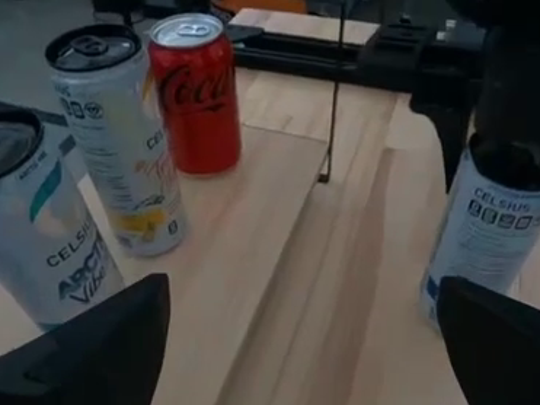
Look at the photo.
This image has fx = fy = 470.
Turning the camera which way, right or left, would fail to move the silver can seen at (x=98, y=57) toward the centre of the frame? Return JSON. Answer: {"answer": "right"}
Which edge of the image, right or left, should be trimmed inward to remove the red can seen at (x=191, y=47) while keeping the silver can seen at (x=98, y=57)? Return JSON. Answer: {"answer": "right"}
